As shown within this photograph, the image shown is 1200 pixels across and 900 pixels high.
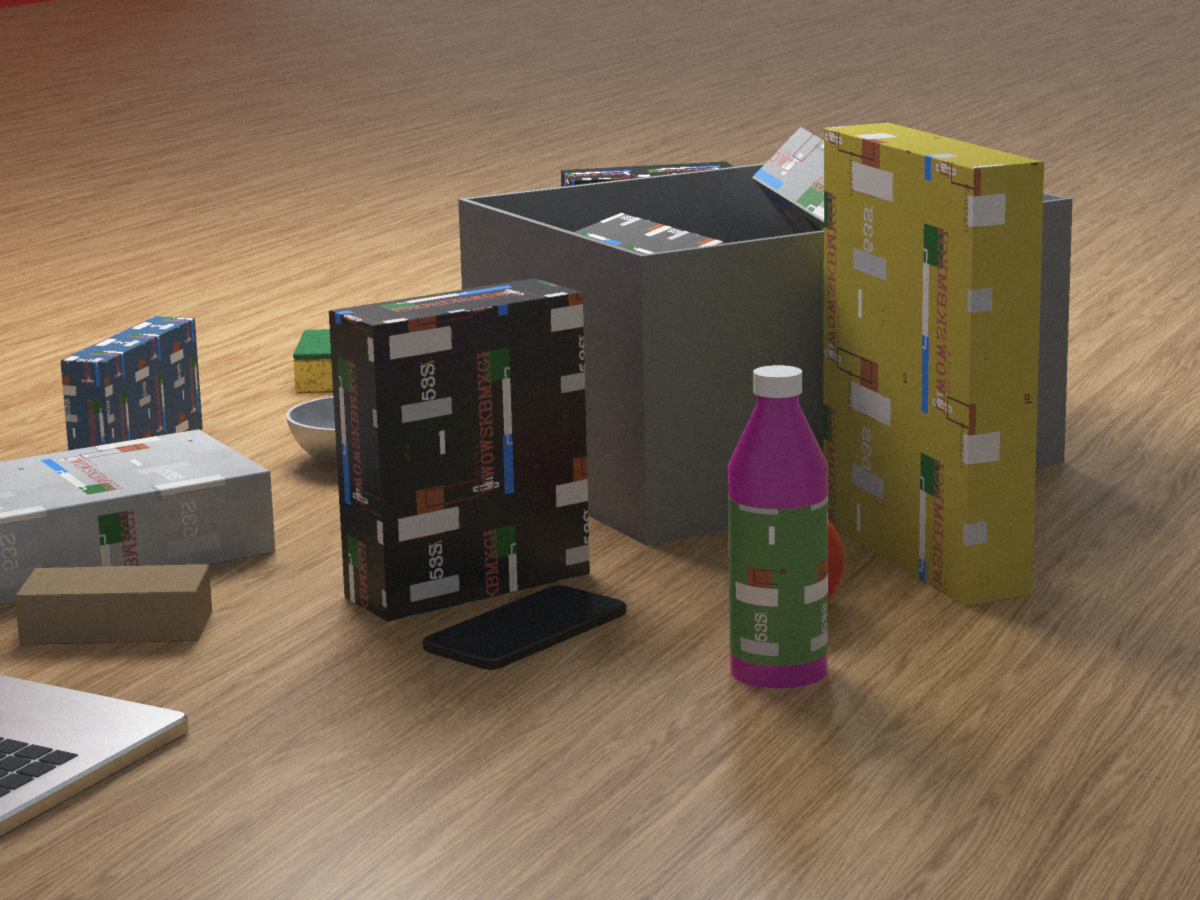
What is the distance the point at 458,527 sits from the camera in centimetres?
164.4

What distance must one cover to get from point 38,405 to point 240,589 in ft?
1.980

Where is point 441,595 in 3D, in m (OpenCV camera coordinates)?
(-0.110, 0.101, 1.648)

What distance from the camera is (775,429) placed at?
1.461 meters

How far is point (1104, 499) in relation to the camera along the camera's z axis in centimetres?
186.2

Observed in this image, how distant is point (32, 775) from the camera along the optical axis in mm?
1357

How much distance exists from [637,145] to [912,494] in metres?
2.085

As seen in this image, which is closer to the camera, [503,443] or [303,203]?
[503,443]

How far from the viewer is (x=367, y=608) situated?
1650mm

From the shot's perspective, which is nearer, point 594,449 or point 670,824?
point 670,824

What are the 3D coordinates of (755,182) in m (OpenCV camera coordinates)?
(0.138, -0.237, 2.103)

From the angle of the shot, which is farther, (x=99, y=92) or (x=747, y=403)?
(x=99, y=92)

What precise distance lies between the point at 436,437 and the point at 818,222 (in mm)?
506

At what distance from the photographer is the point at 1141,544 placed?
5.749 ft

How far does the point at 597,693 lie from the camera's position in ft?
4.897

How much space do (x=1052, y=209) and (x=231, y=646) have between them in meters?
0.753

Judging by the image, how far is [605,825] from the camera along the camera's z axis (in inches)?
51.36
